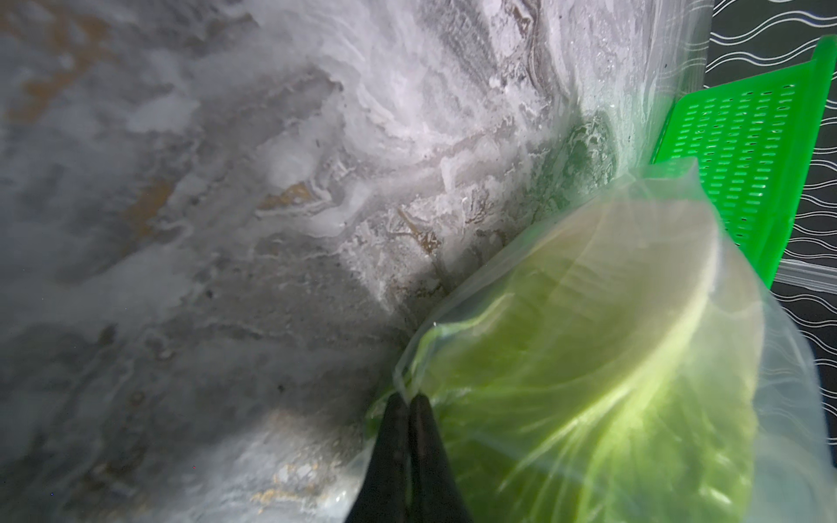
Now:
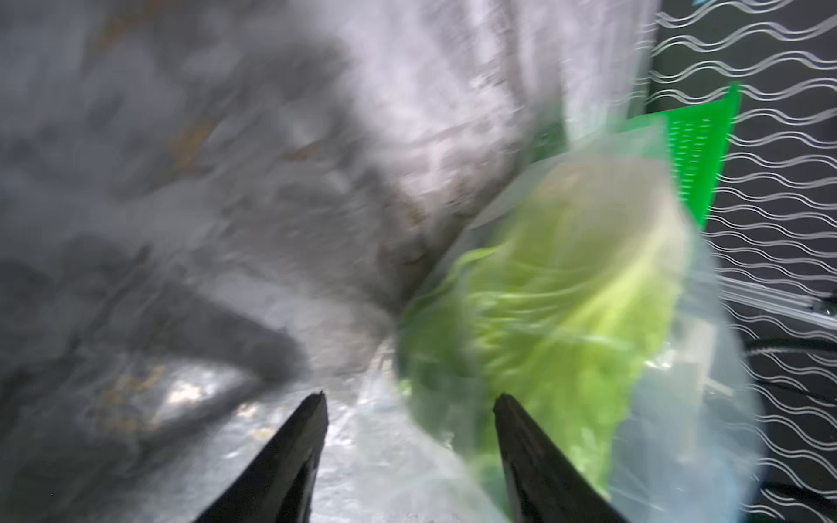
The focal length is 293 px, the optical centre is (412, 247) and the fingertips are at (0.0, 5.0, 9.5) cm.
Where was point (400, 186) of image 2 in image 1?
[407, 214]
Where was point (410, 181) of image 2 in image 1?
[420, 205]
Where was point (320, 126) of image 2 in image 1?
[304, 163]
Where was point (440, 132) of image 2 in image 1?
[453, 145]
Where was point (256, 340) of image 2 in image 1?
[251, 403]
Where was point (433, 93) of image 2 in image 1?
[442, 102]
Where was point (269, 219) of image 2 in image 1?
[252, 274]
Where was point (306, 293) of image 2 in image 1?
[305, 345]
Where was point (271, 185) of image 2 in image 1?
[251, 238]
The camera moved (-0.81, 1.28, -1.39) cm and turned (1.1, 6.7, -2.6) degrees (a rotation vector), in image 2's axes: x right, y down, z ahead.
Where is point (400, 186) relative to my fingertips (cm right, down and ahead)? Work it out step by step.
Match in image 1: (407, 214)
Lens distortion: small
Without the rotation = (407, 214) rotated by (-1.1, -6.7, 2.6) degrees = (374, 218)
Parallax in y = 218 - 186 = 32 px
Pixels from centre = 218 - 247 = -29 px
Depth = (focal length * move down - pixels from centre * move ahead) / parallax = (293 * 1.28 - (-29) * (-1.39)) / 32 = (375.04 - 40.31) / 32 = 334.73 / 32 = 10.5 cm
Right of the camera: about -0.4 cm
Down from the camera: about -2.0 cm
Offset = (right, down, depth) - fingertips = (-0.4, -2.0, 10.5) - (0.0, 5.0, 9.5) = (-0.4, -7.0, 1.0) cm
Between the fingers? no
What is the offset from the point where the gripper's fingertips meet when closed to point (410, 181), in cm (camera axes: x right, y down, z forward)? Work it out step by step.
Match in image 1: (420, 205)
Lens distortion: small
Without the rotation = (420, 205) rotated by (-1.1, -6.7, 2.6) degrees = (387, 210)
Parallax in y = 210 - 181 = 29 px
Pixels from centre = 210 - 247 = -37 px
Depth = (focal length * move down - pixels from centre * move ahead) / parallax = (293 * 1.28 - (-37) * (-1.39)) / 29 = (375.04 - 51.43) / 29 = 323.61 / 29 = 11.2 cm
Right of the camera = (x - centre x) * depth / focal length = (410 - 412) * 11.2 / 293 = -0.1 cm
Down from the camera = (y - centre y) * depth / focal length = (181 - 247) * 11.2 / 293 = -2.5 cm
Offset = (right, down, depth) - fingertips = (-0.1, -2.5, 11.2) - (0.0, 5.0, 9.5) = (-0.1, -7.5, 1.7) cm
Between the fingers? no
